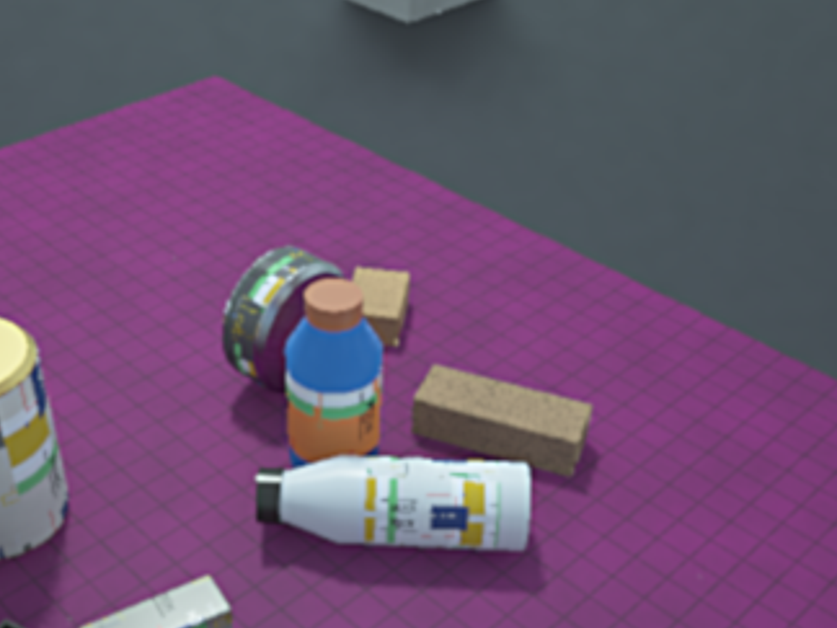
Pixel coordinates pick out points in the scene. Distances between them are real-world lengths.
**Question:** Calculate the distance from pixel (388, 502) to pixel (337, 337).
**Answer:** 8.9 cm

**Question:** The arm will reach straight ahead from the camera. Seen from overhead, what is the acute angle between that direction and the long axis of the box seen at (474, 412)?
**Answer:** 72 deg

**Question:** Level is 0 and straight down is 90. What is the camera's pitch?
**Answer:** 34 deg

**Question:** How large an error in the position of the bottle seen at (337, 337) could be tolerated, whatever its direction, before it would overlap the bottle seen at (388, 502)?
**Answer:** 1.1 cm

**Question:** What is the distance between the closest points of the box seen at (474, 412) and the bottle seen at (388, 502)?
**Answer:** 3.6 cm

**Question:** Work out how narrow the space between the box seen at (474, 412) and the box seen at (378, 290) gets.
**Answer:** 5.7 cm

